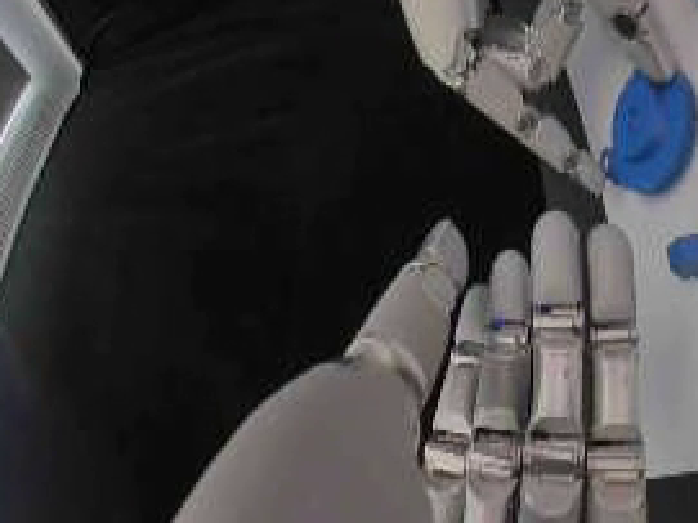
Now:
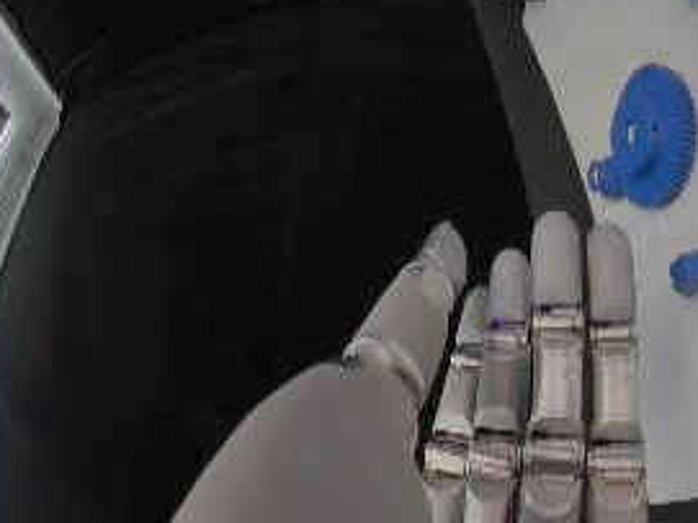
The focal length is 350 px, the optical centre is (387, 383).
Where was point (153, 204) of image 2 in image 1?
[172, 174]
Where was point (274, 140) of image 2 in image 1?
[293, 114]
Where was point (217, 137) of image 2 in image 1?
[238, 109]
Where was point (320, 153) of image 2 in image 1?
[339, 129]
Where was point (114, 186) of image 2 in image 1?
[135, 155]
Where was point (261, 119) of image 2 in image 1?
[281, 93]
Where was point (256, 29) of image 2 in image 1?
[280, 1]
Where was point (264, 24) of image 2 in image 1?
out of view
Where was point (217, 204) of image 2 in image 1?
[235, 177]
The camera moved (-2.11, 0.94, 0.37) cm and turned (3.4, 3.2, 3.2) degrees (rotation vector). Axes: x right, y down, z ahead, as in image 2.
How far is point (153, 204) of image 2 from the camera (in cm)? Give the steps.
Same point in image 1: (172, 174)
Lens distortion: too large to triangulate
Depth by eye ≈ 76.6 cm
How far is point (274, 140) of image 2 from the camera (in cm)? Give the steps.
Same point in image 1: (293, 114)
Lens distortion: too large to triangulate
Depth by eye ≈ 76.8 cm
